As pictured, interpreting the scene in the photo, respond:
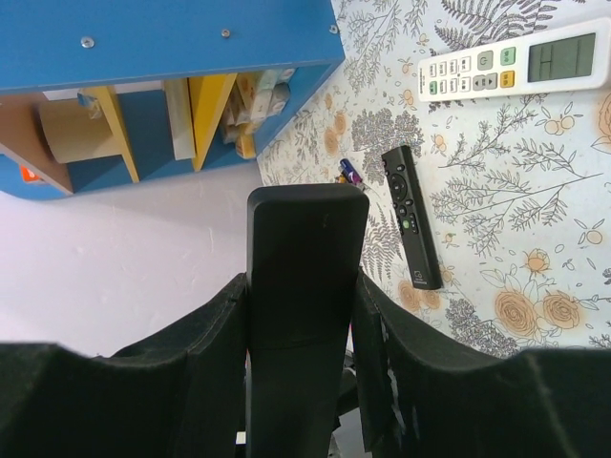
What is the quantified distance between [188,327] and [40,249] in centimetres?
82.9

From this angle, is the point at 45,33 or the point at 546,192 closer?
the point at 546,192

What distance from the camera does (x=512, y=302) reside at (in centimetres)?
31.1

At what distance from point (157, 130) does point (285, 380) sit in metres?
0.809

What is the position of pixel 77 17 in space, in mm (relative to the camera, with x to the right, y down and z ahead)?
(-212, -201, 345)

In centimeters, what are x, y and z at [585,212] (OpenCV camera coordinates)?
(18.1, -1.4, 24.1)

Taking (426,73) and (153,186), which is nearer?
(426,73)

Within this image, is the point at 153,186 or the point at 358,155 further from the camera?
the point at 153,186

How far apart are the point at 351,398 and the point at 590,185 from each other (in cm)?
47.9

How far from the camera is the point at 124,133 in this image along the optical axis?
54.2 cm

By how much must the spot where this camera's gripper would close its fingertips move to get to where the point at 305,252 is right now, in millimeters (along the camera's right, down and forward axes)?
(1, -13, -27)

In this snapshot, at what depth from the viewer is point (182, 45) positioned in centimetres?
37.9

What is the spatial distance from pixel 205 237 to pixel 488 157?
0.683 metres

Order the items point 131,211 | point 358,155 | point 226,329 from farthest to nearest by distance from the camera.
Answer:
point 131,211
point 358,155
point 226,329

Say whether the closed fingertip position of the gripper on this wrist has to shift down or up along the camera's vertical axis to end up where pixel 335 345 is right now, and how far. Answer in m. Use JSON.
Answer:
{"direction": "down", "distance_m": 0.024}

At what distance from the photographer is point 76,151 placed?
0.642 meters

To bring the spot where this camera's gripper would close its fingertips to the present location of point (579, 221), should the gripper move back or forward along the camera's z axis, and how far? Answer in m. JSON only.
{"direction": "forward", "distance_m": 0.096}

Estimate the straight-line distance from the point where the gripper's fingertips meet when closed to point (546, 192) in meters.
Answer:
0.209

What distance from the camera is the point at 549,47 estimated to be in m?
0.218

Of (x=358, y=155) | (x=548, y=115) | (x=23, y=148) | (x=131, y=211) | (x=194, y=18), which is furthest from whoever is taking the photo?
(x=131, y=211)

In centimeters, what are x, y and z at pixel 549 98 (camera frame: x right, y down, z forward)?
(16.0, -8.8, 24.4)

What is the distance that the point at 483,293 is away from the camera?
339 millimetres

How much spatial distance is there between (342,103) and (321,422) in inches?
15.98

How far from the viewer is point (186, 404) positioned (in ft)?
0.224

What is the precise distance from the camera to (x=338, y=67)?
0.465 metres

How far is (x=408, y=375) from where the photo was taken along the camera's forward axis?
6.8 cm

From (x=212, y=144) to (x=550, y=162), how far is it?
29.37 inches
